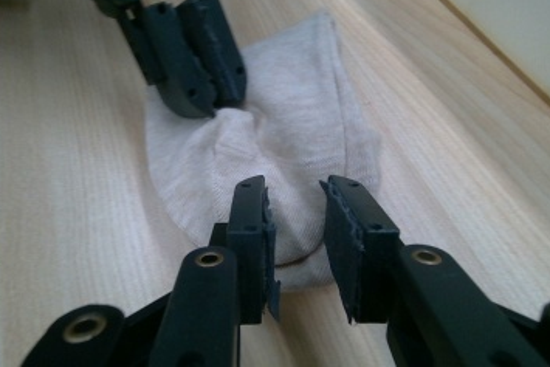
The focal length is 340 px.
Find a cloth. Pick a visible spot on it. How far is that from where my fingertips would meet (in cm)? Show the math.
Where the fingertips would meet: at (294, 200), depth ≈ 11.2 cm
Cloth: at (298, 138), depth ≈ 10.3 cm
Ahead = object depth - fingertip depth = 10.3 - 11.2 = -0.9 cm
Right of the fingertips ≈ 0.1 cm
Down from the fingertips ≈ -1.9 cm
Straight-line distance = sqrt(ahead^2 + right^2 + down^2) = sqrt((-0.9)^2 + 0.1^2 + (-1.9)^2) = 2.1 cm
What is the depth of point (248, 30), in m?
0.178
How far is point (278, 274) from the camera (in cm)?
9.6
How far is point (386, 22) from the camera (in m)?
0.178
